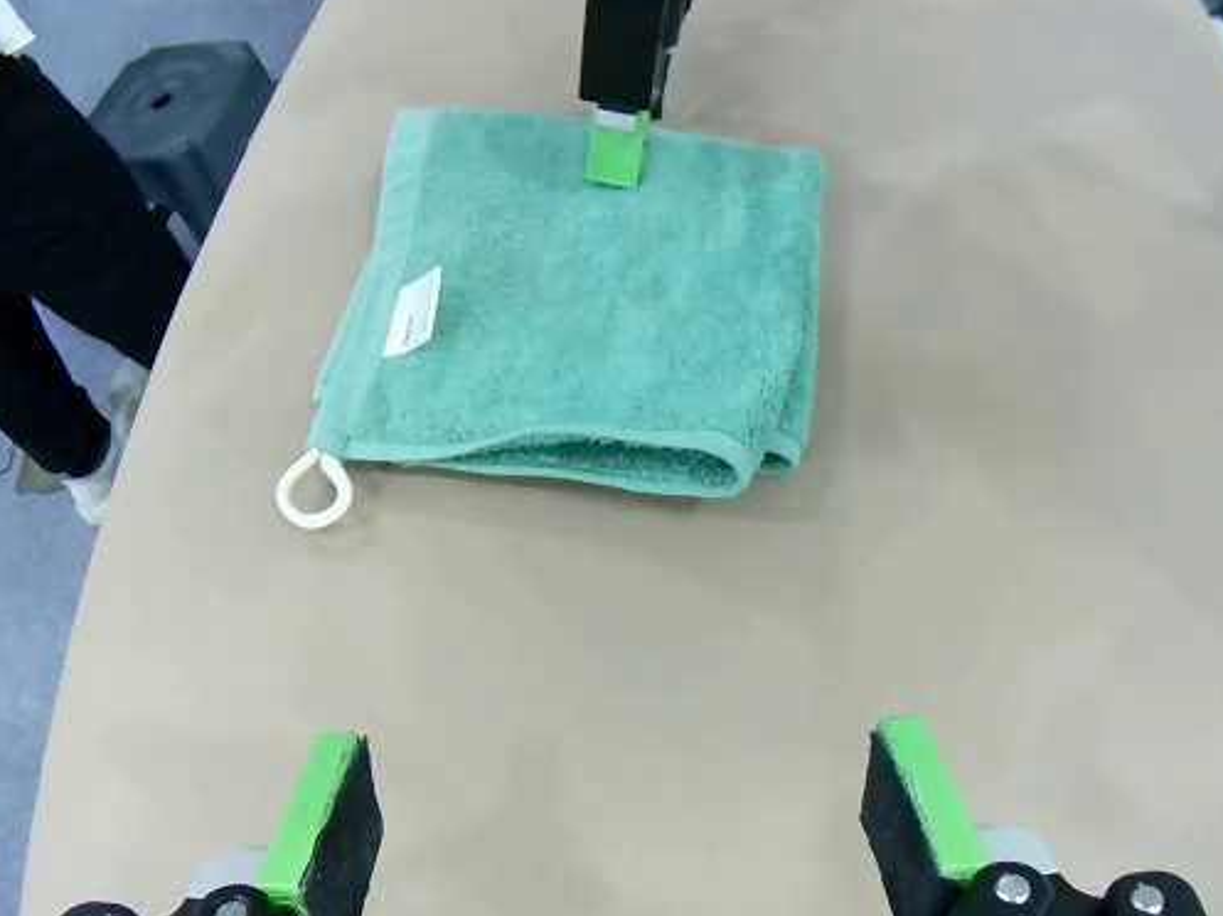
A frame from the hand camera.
the dark stool near (183, 107) or the green towel near (626, 338) in front: the green towel
estimated width of the green towel near (626, 338): 20 cm
